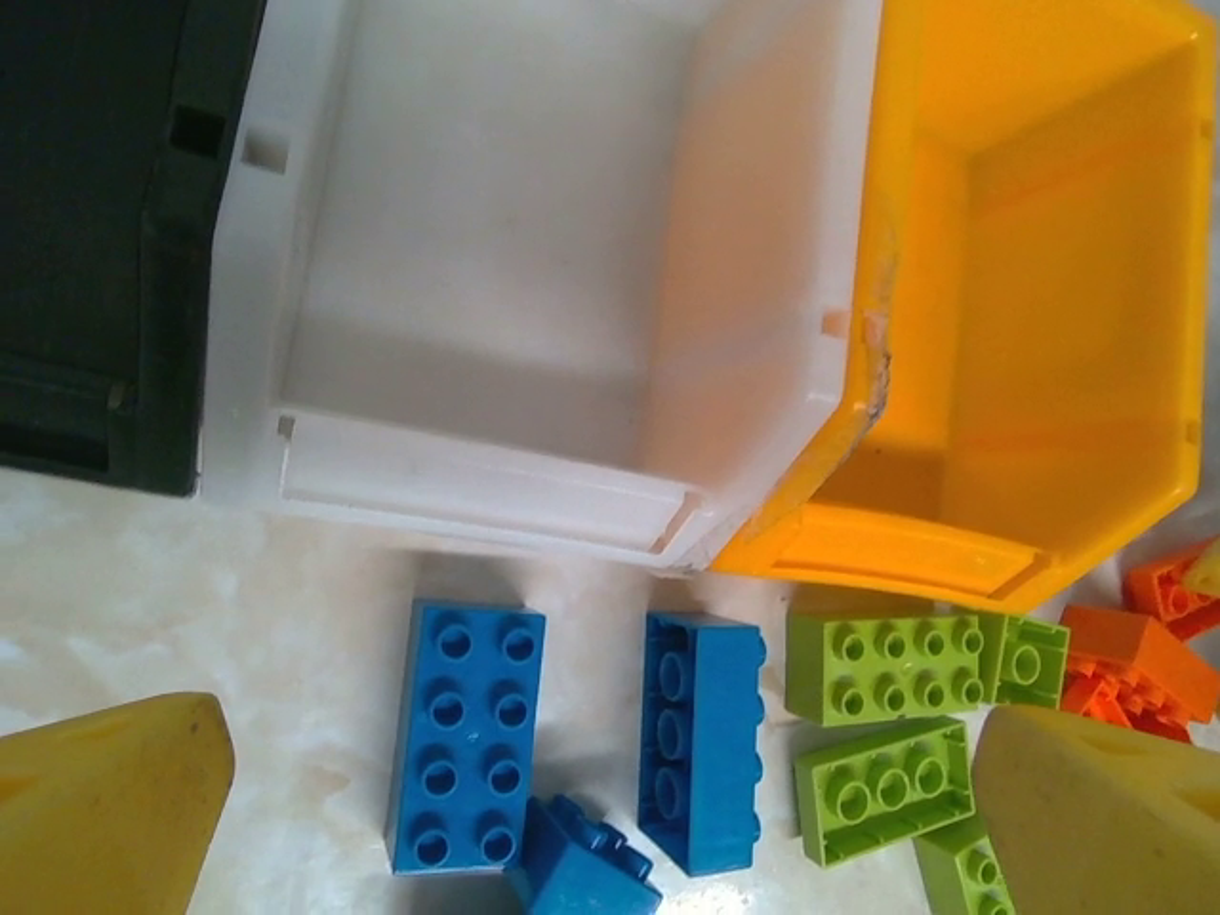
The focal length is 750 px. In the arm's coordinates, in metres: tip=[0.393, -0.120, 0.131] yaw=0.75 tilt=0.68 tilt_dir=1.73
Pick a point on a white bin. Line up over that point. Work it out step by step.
White bin: at (517, 267)
Spot straight below the gripper: (440, 638)
Offset right in the image ≈ 0.022 m
Offset up in the image ≈ 0.101 m
Image right, in the arm's axes = (cos(yaw), sin(yaw)) = (cos(0.75), sin(0.75)) = (0.732, 0.682)
Image up, in the arm's axes = (-sin(yaw), cos(yaw)) = (-0.682, 0.732)
Move = offset right × image right + offset up × image up = 0.022 × (0.732, 0.682) + 0.101 × (-0.682, 0.732) = (-0.053, 0.089) m
New position = tip + move = (0.393, -0.120) + (-0.053, 0.089) = (0.340, -0.031) m
Length of the move = √((-0.053)² + 0.089²) = 0.104 m
Lined up before moving (within 0.02 m)? 0.104 ≥ 0.02, so no
